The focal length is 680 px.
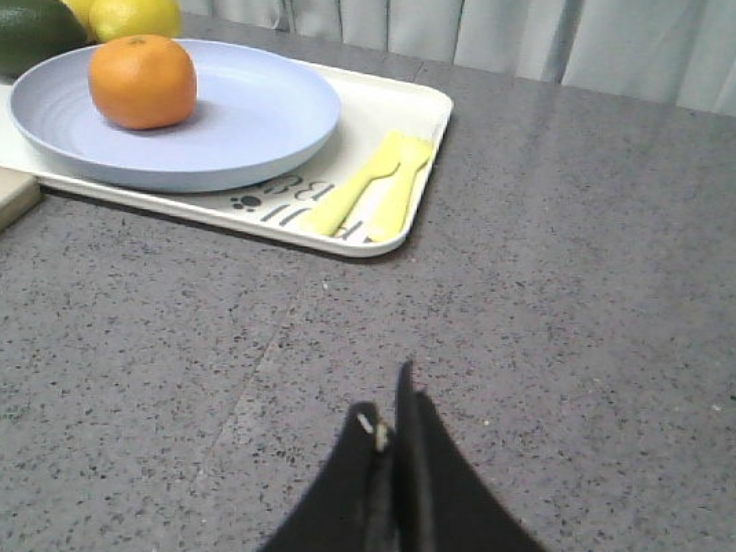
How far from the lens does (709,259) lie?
17.65 inches

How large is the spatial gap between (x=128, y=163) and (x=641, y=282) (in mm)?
340

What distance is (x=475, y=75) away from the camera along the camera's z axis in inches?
26.55

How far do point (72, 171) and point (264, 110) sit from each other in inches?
6.51

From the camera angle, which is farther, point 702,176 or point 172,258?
point 702,176

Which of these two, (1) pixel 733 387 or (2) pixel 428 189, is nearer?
(1) pixel 733 387

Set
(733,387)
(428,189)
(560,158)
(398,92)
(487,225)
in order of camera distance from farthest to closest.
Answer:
(398,92)
(560,158)
(428,189)
(487,225)
(733,387)

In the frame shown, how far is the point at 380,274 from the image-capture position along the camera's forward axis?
395mm

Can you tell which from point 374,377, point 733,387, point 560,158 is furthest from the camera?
point 560,158

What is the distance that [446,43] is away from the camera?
0.685m

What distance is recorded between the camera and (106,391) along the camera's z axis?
0.307 metres

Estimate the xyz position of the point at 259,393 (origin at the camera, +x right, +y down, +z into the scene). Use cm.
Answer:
(-5.0, 5.4, 31.4)

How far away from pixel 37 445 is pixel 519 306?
25.0 centimetres

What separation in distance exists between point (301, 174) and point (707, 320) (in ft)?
0.905

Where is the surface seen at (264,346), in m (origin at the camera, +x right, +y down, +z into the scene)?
(-0.051, 0.035, 0.338)

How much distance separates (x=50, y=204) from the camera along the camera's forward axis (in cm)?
41.9

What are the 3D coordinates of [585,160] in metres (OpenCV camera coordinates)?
(0.177, -0.094, 0.548)

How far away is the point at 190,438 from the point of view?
292 millimetres

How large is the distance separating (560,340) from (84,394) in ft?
0.783

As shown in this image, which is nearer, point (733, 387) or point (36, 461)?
point (36, 461)

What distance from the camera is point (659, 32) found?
2.075 feet

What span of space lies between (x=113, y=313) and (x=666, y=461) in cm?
27.5

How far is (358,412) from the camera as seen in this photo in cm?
10.9
